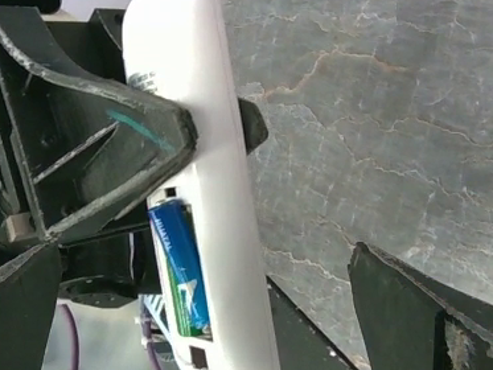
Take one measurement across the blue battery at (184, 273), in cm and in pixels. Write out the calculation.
Real size ≈ 4.3 cm
Edges: (165, 203), (201, 331)
Apparent size = √((201 - 165)² + (331 - 203)²) = 133 px
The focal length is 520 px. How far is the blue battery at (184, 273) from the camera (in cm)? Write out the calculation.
Depth = focal length × real size / apparent size = 520 × 4.3 / 133 = 16.8 cm
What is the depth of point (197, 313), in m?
0.164
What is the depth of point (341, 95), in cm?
37.6
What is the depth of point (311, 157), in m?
0.391
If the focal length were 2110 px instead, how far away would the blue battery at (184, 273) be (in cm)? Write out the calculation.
Depth = focal length × real size / apparent size = 2110 × 4.3 / 133 = 68.2 cm
